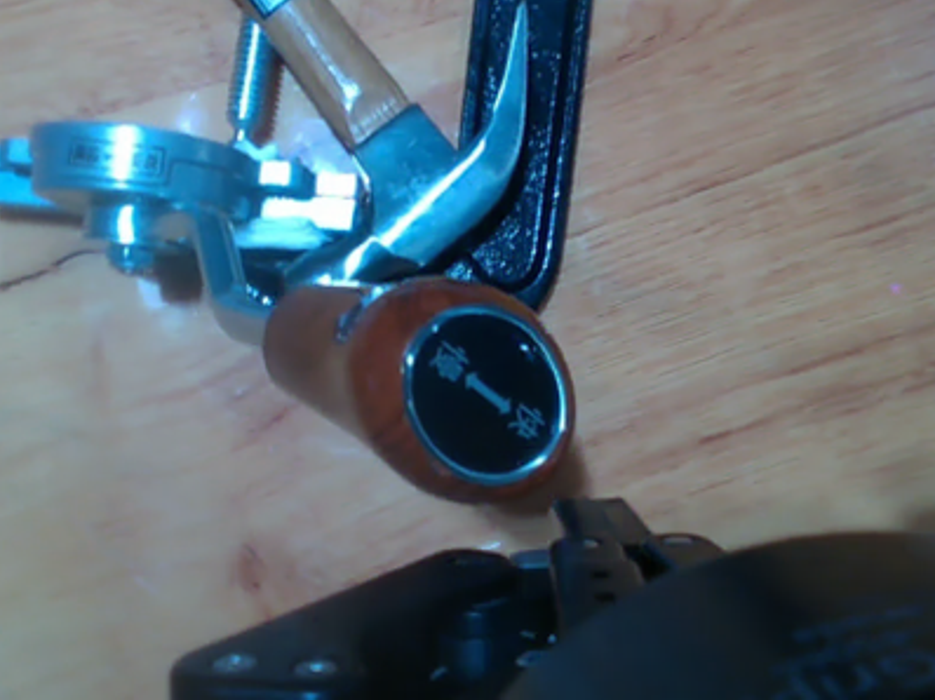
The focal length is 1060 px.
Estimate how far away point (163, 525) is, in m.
0.420
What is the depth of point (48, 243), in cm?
43.0
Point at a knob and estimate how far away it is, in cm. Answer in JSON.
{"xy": [431, 384], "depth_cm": 19.7}
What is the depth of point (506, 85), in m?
0.383
